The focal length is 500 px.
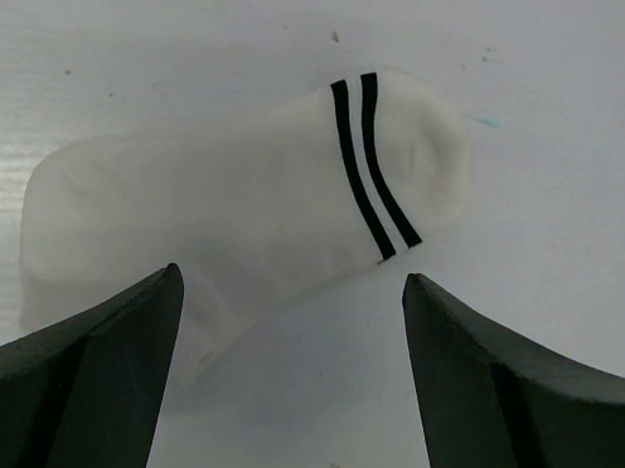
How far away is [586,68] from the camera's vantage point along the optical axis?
0.265m

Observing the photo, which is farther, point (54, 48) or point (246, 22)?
point (246, 22)

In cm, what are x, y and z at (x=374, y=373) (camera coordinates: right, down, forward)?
(2.9, 6.6, 23.4)

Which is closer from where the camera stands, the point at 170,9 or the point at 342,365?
the point at 170,9

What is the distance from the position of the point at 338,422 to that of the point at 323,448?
0.014 metres

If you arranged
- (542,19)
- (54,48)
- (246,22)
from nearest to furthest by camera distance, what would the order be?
1. (54,48)
2. (246,22)
3. (542,19)

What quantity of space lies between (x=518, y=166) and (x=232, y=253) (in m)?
0.155

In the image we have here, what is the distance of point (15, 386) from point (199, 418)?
0.147 meters

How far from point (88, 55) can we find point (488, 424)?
0.570 feet

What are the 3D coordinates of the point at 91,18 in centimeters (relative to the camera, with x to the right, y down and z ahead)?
(-8.0, -7.8, 17.5)

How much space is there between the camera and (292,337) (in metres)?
0.216

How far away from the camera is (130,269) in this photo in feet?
0.610

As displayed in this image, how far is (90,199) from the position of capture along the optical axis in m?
0.179

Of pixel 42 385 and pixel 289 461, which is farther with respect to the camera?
pixel 289 461

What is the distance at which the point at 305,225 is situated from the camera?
0.211 metres

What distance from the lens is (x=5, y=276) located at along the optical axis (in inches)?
6.80

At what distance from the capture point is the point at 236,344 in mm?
207

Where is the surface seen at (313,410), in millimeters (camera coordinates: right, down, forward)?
(0, 80, 223)

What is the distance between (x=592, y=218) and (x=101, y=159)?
0.843 feet

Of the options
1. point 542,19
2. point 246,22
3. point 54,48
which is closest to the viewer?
point 54,48

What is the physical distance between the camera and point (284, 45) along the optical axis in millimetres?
202

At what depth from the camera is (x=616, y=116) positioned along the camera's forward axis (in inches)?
10.93

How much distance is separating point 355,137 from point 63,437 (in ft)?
0.540
